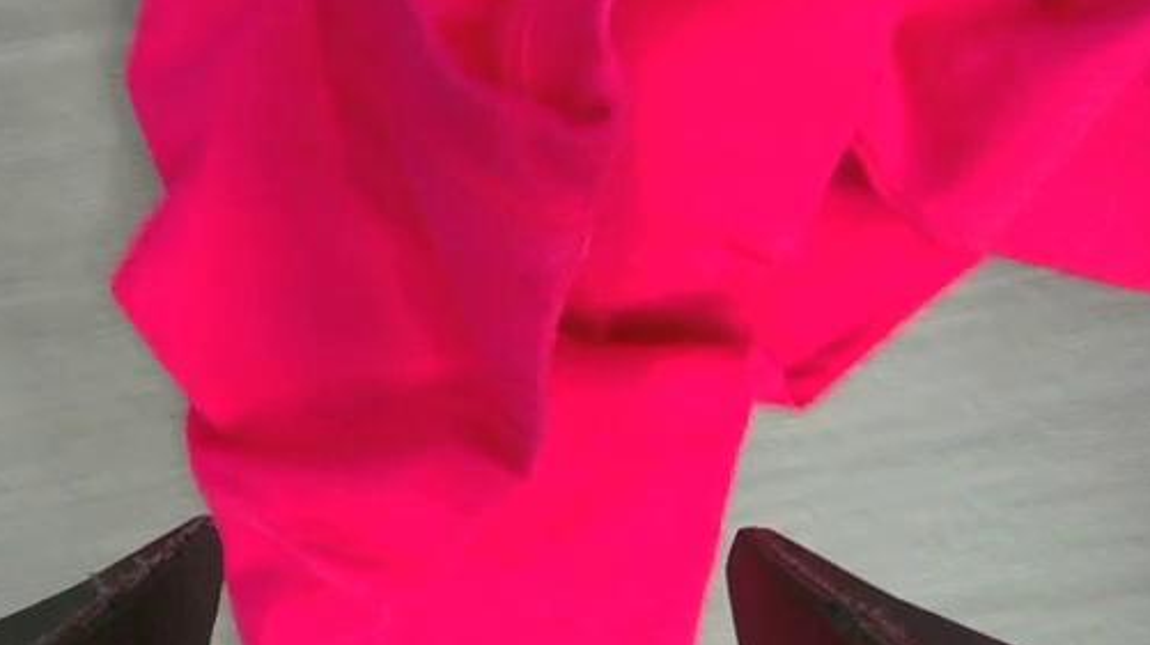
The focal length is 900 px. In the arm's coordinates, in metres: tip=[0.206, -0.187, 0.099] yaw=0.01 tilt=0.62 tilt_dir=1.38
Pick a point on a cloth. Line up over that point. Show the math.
Cloth: pixel (524, 400)
Going straight down, the gripper lands at: (440, 430)
Error right in the picture ≈ 0.020 m
Error up in the picture ≈ 0.009 m
Picture right, in the arm's axes = (cos(yaw), sin(yaw)) = (cos(0.01), sin(0.01)) = (1.000, 0.010)
Picture up, in the arm's axes = (-sin(yaw), cos(yaw)) = (-0.010, 1.000)
Move = error right × picture right + error up × picture up = 0.020 × (1.000, 0.010) + 0.009 × (-0.010, 1.000) = (0.020, 0.009) m
Target = tip + move = (0.206, -0.187) + (0.020, 0.009) = (0.226, -0.178) m
Length of the move = √(0.020² + 0.009²) = 0.022 m
Lined up before the move (within 0.02 m)? 0.022 ≥ 0.02, so no
